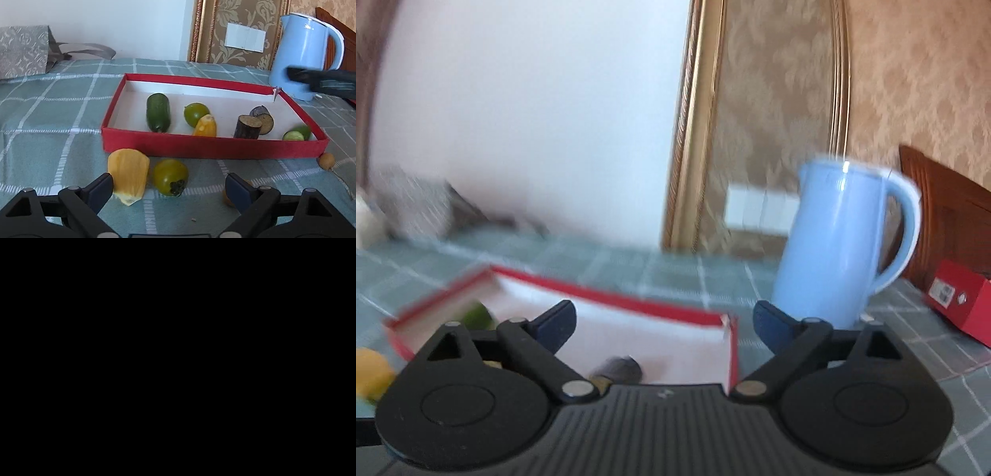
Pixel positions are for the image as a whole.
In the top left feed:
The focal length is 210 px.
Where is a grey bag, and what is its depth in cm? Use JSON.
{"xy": [7, 52], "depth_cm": 36.1}
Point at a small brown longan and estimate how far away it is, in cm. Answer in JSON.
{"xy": [327, 161], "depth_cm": 23.4}
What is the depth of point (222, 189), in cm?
20.6
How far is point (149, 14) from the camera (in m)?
0.674
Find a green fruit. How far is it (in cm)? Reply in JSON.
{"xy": [194, 113], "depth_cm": 27.8}
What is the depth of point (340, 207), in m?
0.181
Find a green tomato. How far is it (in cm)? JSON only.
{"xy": [170, 176], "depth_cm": 17.5}
